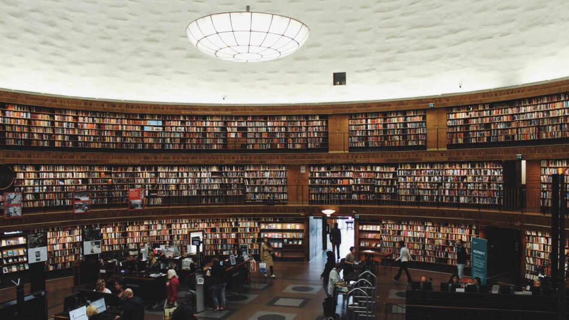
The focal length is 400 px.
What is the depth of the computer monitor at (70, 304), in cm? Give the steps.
Endpoints: (77, 293), (63, 311)
Real span ≈ 39.6 cm
Apparent span = √((77 - 63)² + (311 - 293)²) = 23 px
Depth = focal length × real span / apparent span = 400 × 39.6 / 23 = 688.7 cm
